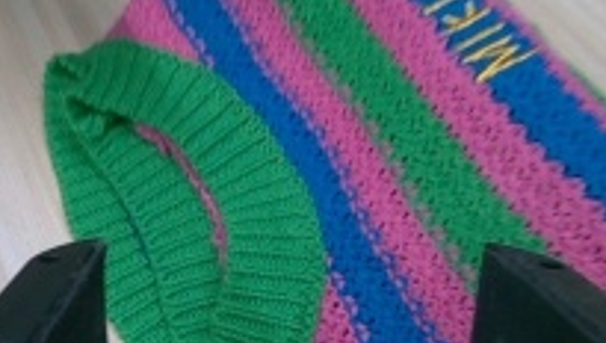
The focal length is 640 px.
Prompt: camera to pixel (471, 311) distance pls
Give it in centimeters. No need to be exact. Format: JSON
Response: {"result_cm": 14}

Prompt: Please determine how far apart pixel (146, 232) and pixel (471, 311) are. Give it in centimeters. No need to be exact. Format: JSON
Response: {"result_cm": 8}

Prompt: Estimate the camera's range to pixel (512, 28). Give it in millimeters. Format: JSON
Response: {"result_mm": 173}

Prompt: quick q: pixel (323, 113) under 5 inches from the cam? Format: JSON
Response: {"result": false}

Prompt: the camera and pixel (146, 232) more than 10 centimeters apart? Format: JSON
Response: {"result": true}

